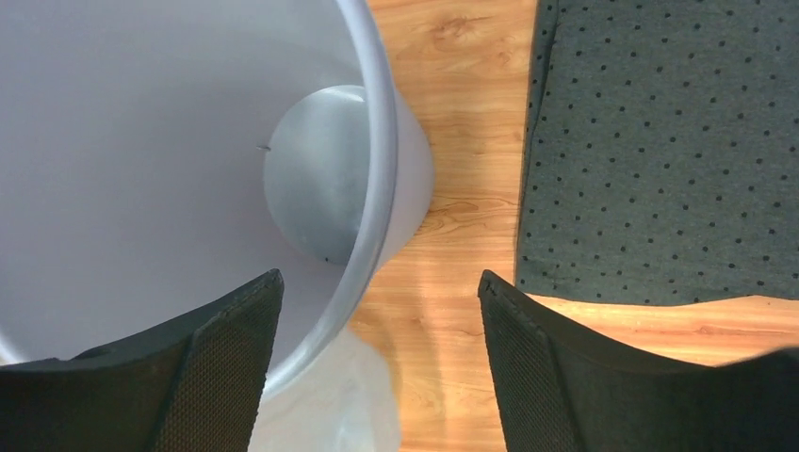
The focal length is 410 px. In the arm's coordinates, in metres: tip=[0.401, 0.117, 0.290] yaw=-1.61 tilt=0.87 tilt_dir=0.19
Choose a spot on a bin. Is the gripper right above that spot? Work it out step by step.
Bin: at (215, 150)
Where the gripper would land: (460, 237)
Gap right in the image ≈ -0.208 m
Gap up in the image ≈ 0.080 m
Image right, in the arm's axes = (cos(yaw), sin(yaw)) = (cos(-1.61), sin(-1.61)) = (-0.039, -0.999)
Image up, in the arm's axes = (-sin(yaw), cos(yaw)) = (0.999, -0.039)
Move = gap right × image right + gap up × image up = -0.208 × (-0.039, -0.999) + 0.080 × (0.999, -0.039) = (0.088, 0.205) m
Goal = tip + move = (0.401, 0.117) + (0.088, 0.205) = (0.489, 0.322) m
Length of the move = √(0.088² + 0.205²) = 0.223 m
Lined up (within 0.02 m)? 0.223 ≥ 0.02, so no
